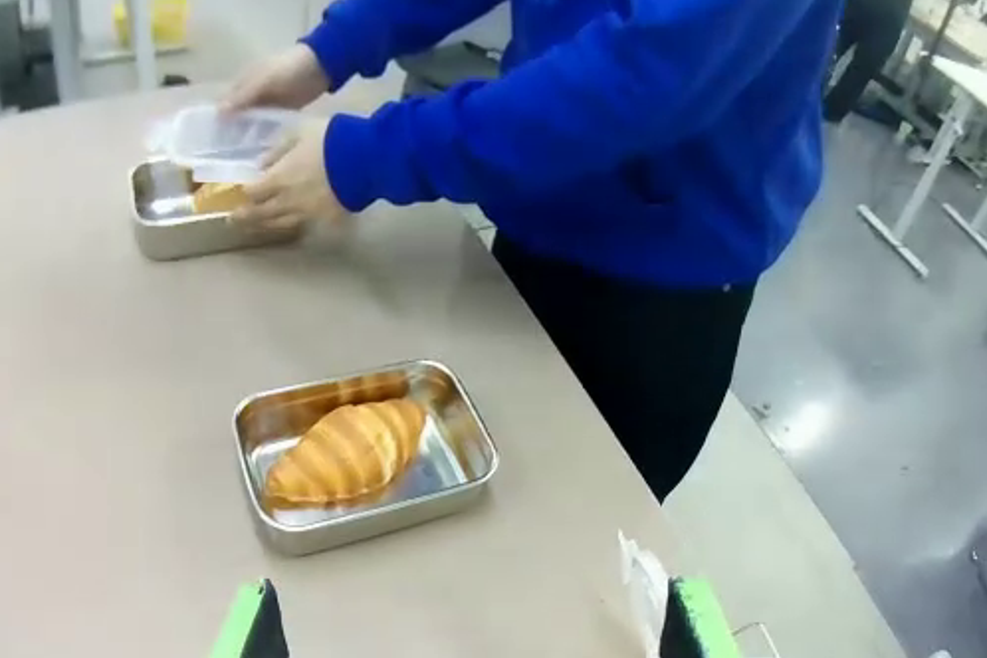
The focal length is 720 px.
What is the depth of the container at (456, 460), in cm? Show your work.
True size ~ 12.6 cm
Edge pixels: (348, 378), (386, 531)
Size in pixels = sqrt((386 - 348)**2 + (531 - 378)**2) = 158 px
Depth = focal length * true size / size in pixels = 720 * 12.6 / 158 = 57.4 cm
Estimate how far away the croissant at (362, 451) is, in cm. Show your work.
True size ~ 11.2 cm
Edge pixels: (277, 463), (417, 445)
Size in pixels = sqrt((417 - 277)**2 + (463 - 445)**2) = 141 px
Depth = focal length * true size / size in pixels = 720 * 11.2 / 141 = 57.2 cm
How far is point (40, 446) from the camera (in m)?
0.545
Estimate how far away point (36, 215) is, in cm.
74.1
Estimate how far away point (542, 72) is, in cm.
50.1
